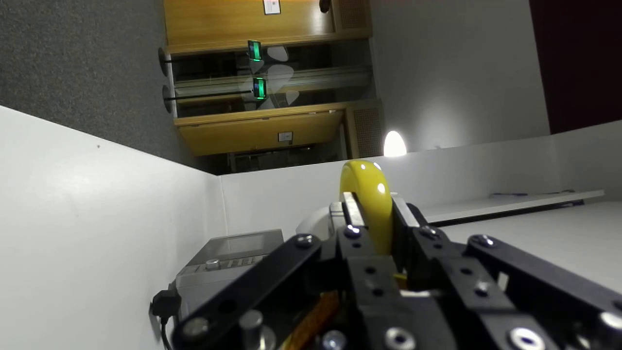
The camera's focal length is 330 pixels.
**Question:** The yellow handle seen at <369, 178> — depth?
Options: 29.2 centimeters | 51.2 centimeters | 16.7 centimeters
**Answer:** 16.7 centimeters

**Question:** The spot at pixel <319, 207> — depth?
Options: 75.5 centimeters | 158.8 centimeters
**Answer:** 158.8 centimeters

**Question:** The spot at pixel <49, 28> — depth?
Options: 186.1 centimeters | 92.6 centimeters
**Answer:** 186.1 centimeters

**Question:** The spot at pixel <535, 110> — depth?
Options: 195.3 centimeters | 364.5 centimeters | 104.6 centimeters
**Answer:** 195.3 centimeters

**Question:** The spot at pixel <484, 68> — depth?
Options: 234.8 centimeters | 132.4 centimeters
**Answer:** 234.8 centimeters

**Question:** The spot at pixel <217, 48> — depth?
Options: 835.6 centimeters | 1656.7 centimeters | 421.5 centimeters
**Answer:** 421.5 centimeters

